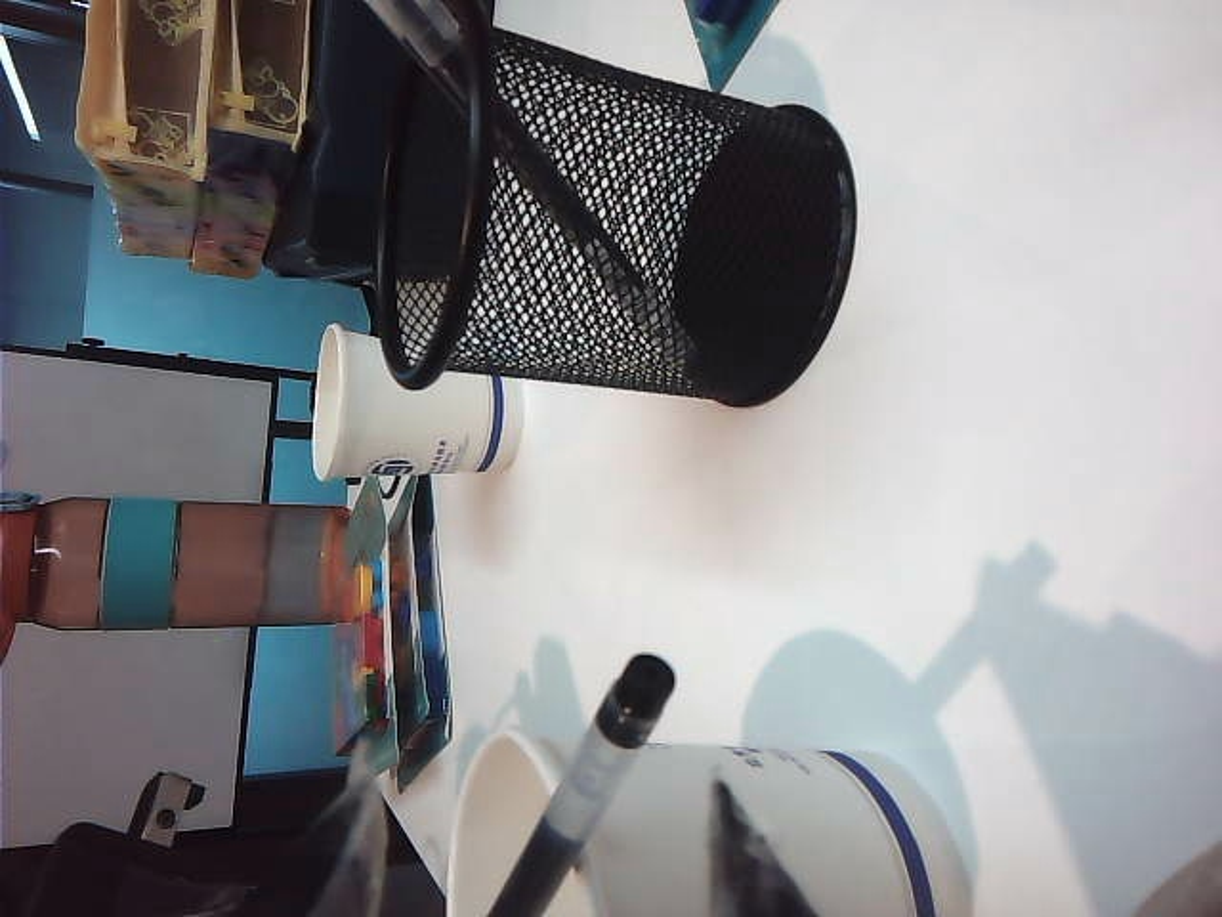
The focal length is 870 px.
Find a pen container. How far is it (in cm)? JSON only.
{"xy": [642, 234], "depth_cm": 20.1}
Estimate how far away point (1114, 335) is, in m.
0.152
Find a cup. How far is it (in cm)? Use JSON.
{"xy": [375, 428], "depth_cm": 37.5}
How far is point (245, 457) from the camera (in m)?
2.383
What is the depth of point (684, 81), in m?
0.294
